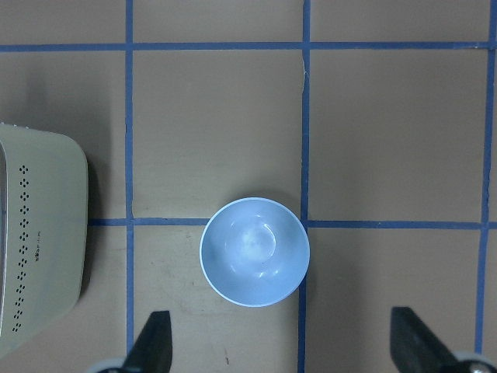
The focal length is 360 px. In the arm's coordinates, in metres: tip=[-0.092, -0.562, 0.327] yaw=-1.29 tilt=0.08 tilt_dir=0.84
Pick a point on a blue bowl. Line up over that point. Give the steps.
Blue bowl: at (254, 242)
Where the gripper would land: (270, 221)
Error right in the picture ~ -0.023 m
Error up in the picture ~ -0.031 m
Picture right, in the arm's axes = (cos(yaw), sin(yaw)) = (cos(-1.29), sin(-1.29)) = (0.277, -0.961)
Picture up, in the arm's axes = (-sin(yaw), cos(yaw)) = (0.961, 0.277)
Move = error right * picture right + error up * picture up = -0.023 * (0.277, -0.961) + (-0.031) * (0.961, 0.277) = (-0.036, 0.014) m
New position = tip + move = (-0.092, -0.562) + (-0.036, 0.014) = (-0.128, -0.548) m
Distance to move = sqrt((-0.036)**2 + 0.014**2) = 0.039 m
Lined up before the move (within 0.02 m)? 0.039 >= 0.02, so no
